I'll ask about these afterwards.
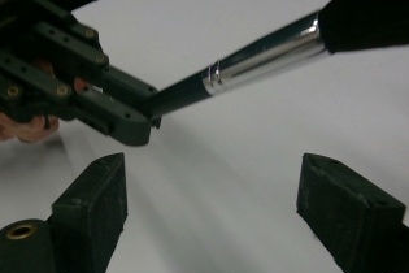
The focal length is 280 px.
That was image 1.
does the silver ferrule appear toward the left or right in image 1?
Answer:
right
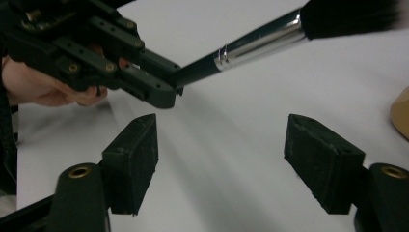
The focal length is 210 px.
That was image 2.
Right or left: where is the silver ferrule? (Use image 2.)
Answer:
right
